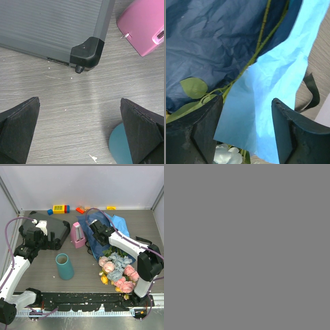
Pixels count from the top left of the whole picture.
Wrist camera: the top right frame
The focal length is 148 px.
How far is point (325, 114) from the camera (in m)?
0.506
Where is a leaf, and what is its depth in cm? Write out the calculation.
Pixel: (193, 87)
Edge pixels: (184, 92), (204, 82)
Apparent size = sqrt((204 - 184)^2 + (92 - 82)^2) = 22 px
Actual size: about 3.4 cm
Distance from the camera = focal length * actual size / apparent size = 148 * 3.4 / 22 = 22.9 cm
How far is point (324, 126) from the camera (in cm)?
7.5
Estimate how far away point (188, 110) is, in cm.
21.2
